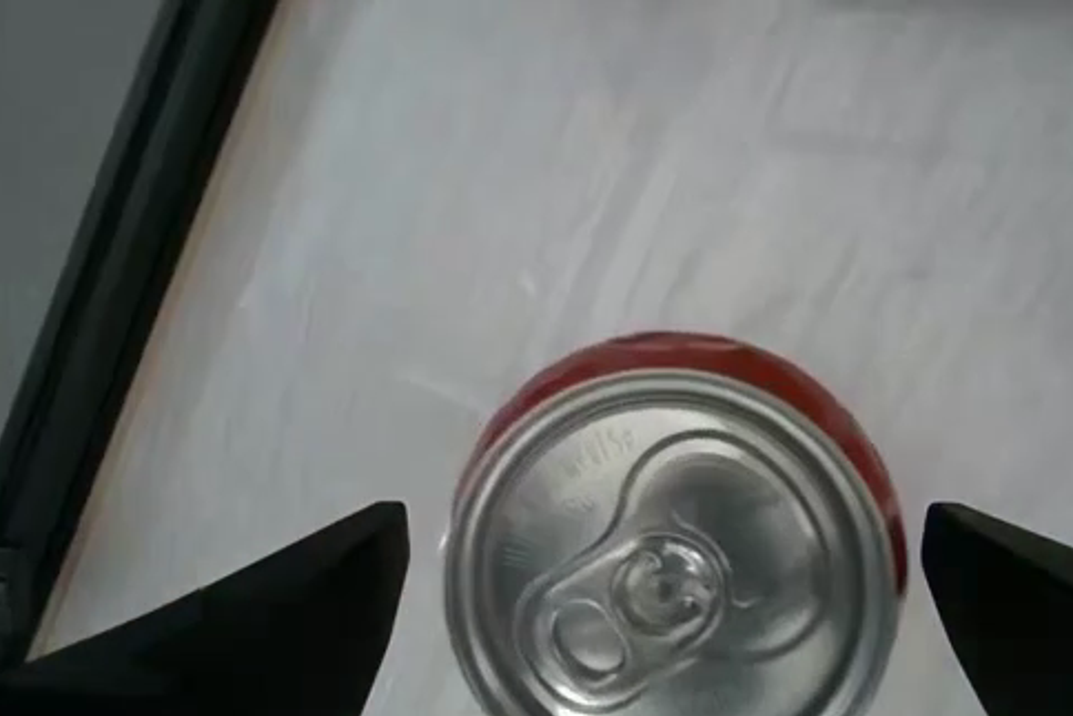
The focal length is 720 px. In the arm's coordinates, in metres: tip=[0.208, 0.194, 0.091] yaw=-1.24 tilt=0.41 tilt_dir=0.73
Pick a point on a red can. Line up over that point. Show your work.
Red can: pixel (679, 579)
Spot straight below the gripper: (660, 532)
Gap right in the image ≈ 0.004 m
Gap up in the image ≈ -0.004 m
Image right, in the arm's axes = (cos(yaw), sin(yaw)) = (cos(-1.24), sin(-1.24)) = (0.325, -0.946)
Image up, in the arm's axes = (-sin(yaw), cos(yaw)) = (0.946, 0.325)
Move = gap right × image right + gap up × image up = 0.004 × (0.325, -0.946) + (-0.004) × (0.946, 0.325) = (-0.002, -0.005) m
Target = tip + move = (0.208, 0.194) + (-0.002, -0.005) = (0.206, 0.189) m
Distance to move = √((-0.002)² + (-0.005)²) = 0.005 m
Lined up before the move (within 0.02 m)? 0.005 < 0.02, so yes
